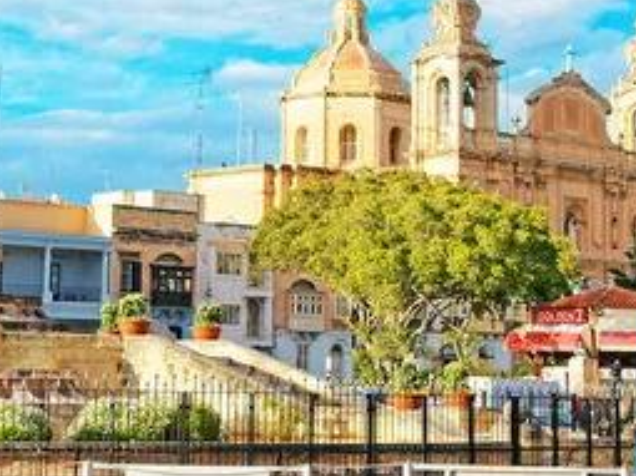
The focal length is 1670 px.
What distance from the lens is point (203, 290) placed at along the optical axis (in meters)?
70.5

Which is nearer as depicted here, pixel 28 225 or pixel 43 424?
pixel 43 424

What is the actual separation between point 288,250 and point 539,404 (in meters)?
28.7

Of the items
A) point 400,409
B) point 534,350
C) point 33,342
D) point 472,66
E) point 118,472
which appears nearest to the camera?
point 118,472

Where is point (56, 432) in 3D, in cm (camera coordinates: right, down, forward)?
(-352, 261, 2238)

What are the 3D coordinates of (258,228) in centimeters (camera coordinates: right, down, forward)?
(-239, -40, 6671)

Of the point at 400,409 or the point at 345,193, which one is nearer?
the point at 400,409

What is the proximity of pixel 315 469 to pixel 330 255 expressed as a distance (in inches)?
1533

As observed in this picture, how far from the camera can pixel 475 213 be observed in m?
54.7

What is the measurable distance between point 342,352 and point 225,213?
9.56 meters

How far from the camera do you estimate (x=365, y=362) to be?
132 ft

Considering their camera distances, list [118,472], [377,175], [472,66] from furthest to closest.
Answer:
[472,66], [377,175], [118,472]

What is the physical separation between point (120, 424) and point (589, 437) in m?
5.95

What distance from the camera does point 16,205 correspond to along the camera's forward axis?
68.1 m

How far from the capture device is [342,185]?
204ft

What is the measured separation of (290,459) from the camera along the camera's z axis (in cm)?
2015

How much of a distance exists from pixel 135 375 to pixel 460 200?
26.6 m

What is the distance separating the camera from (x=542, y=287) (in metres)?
55.5

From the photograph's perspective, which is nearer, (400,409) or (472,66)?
(400,409)

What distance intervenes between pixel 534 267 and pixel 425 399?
112 ft

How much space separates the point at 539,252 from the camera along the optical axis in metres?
55.8

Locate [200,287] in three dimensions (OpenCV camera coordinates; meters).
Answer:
(-4.95, 2.11, 70.47)

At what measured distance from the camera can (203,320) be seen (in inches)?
1421
